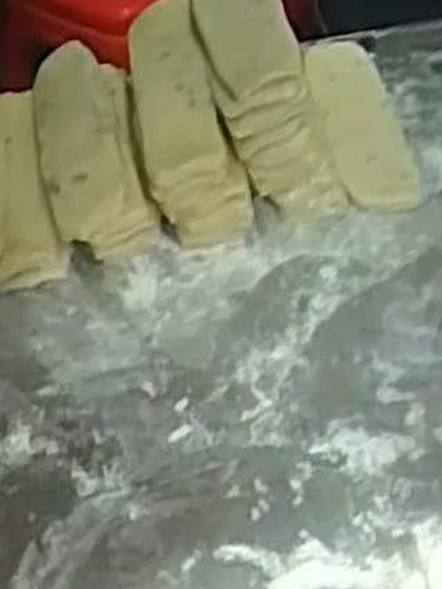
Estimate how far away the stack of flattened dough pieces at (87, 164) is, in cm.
79.8
